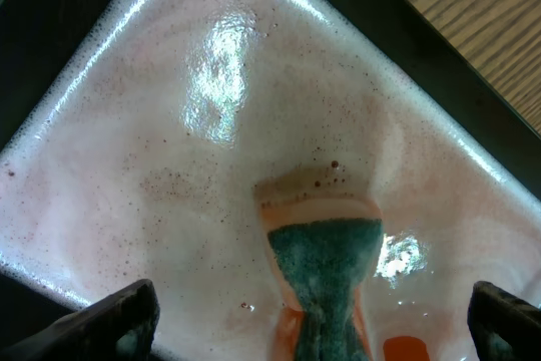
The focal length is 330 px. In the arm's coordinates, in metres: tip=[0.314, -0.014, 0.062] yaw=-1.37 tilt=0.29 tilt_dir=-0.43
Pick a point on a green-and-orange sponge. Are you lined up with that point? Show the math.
Green-and-orange sponge: at (325, 271)
Spot straight below the gripper: (299, 259)
Offset right in the picture ≈ 0.010 m
Offset up in the picture ≈ -0.003 m
Picture right, in the arm's axes = (cos(yaw), sin(yaw)) = (cos(-1.37), sin(-1.37)) = (0.199, -0.980)
Picture up, in the arm's axes = (-sin(yaw), cos(yaw)) = (0.980, 0.199)
Move = offset right × picture right + offset up × picture up = 0.010 × (0.199, -0.980) + (-0.003) × (0.980, 0.199) = (-0.001, -0.010) m
Goal = tip + move = (0.314, -0.014) + (-0.001, -0.010) = (0.313, -0.024) m
Length of the move = √((-0.001)² + (-0.010)²) = 0.010 m
Lined up (within 0.02 m)? 0.010 < 0.02, so yes
